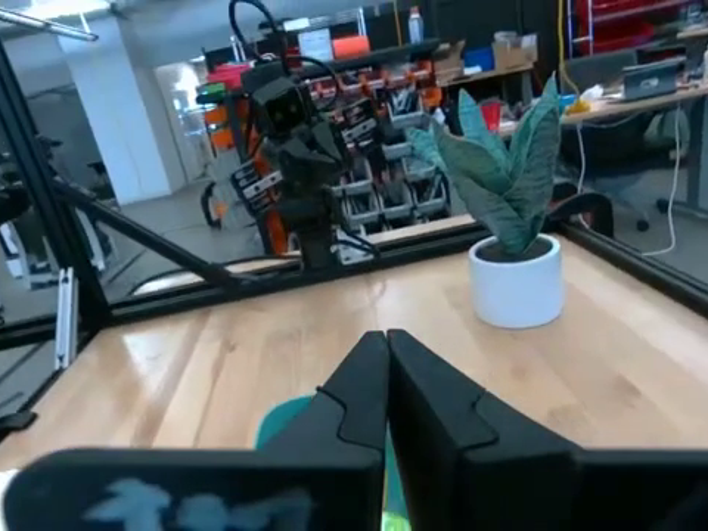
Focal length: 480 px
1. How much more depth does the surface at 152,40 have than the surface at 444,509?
around 4.84 m
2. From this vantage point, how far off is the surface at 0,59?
around 0.60 m
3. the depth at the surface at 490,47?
around 4.20 m
